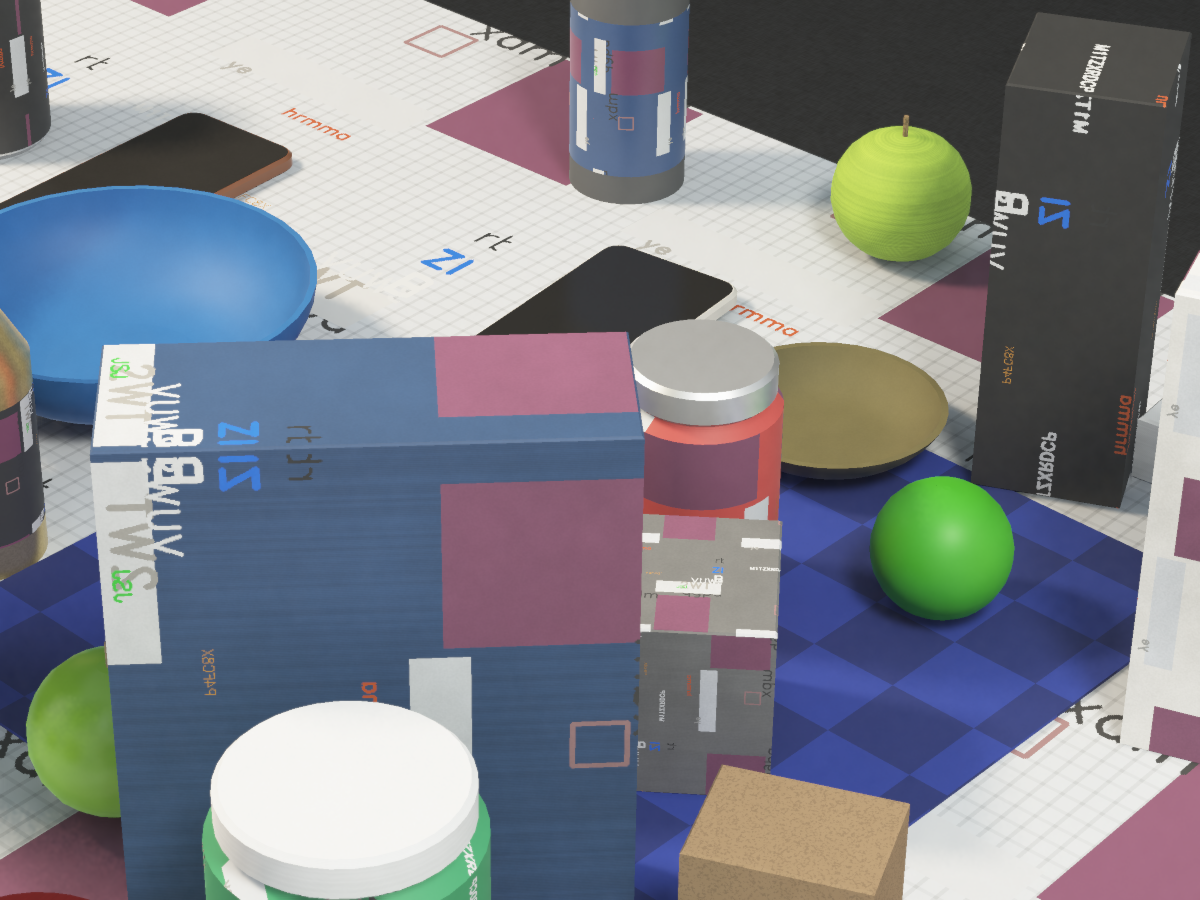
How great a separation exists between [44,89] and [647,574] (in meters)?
0.569

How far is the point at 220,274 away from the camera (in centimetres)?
148.3

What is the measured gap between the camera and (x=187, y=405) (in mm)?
1004

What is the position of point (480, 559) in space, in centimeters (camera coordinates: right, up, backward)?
(-3.7, -3.4, -101.1)

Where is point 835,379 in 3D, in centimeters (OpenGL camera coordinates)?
(10.3, 3.1, -142.4)

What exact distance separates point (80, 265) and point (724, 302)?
29.5 centimetres

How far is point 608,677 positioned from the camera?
3.411 ft

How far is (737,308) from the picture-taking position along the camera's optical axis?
1497mm

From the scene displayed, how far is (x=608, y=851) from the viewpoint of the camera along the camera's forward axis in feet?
3.538

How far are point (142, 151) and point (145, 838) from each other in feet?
2.011

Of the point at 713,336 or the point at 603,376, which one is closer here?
the point at 603,376

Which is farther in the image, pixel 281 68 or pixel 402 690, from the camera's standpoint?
pixel 281 68

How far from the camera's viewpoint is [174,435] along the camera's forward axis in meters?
0.989

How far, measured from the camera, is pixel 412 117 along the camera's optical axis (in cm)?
165.7

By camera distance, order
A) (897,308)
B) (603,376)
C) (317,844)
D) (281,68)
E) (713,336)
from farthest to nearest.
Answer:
(281,68) > (897,308) > (713,336) > (603,376) > (317,844)

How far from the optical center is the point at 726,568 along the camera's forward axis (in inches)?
46.74

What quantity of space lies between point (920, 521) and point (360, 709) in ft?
1.106
